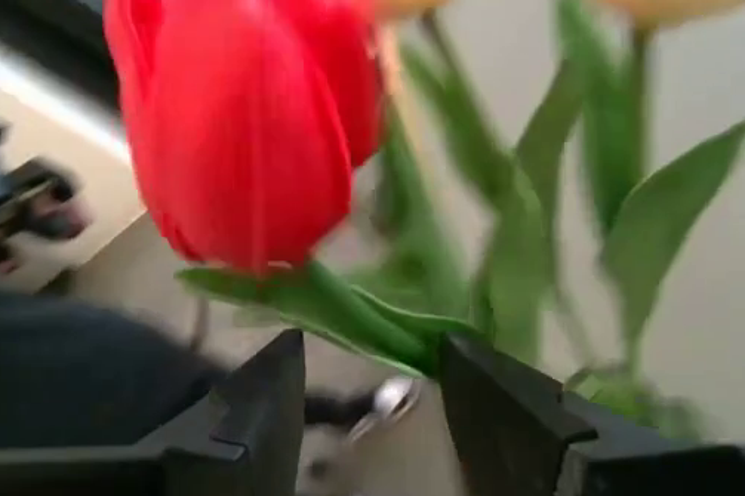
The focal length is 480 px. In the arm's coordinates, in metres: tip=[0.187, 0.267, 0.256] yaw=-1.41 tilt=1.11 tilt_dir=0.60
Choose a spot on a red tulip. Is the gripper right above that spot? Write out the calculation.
Red tulip: pixel (242, 126)
Spot straight below the gripper: (653, 492)
Error right in the picture ≈ 0.009 m (measured parallel to the ground, though from here the point appears left of the landing spot)
Error up in the picture ≈ 0.021 m
Picture right, in the arm's axes = (cos(yaw), sin(yaw)) = (cos(-1.41), sin(-1.41)) = (0.160, -0.987)
Picture up, in the arm's axes = (-sin(yaw), cos(yaw)) = (0.987, 0.160)
Move = error right × picture right + error up × picture up = 0.009 × (0.160, -0.987) + 0.021 × (0.987, 0.160) = (0.022, -0.006) m
Goal = tip + move = (0.187, 0.267) + (0.022, -0.006) = (0.209, 0.261) m
Distance to move = √(0.022² + (-0.006)²) = 0.023 m
Lined up (within 0.02 m)? 0.023 ≥ 0.02, so no
